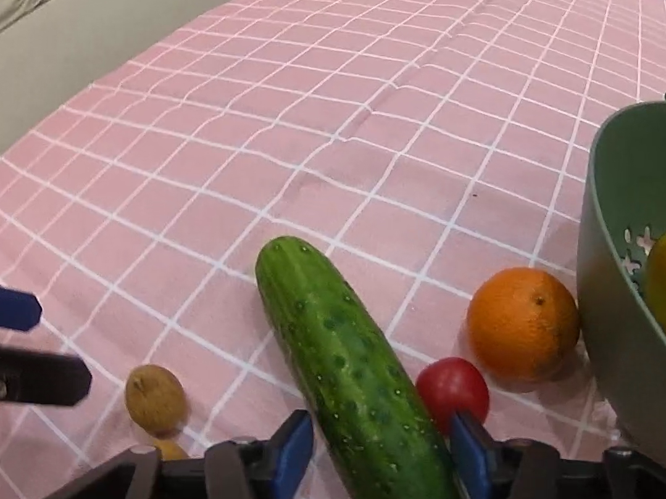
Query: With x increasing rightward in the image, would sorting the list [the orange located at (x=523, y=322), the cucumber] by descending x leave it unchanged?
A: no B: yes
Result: B
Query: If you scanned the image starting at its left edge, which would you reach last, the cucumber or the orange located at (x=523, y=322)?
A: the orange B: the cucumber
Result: A
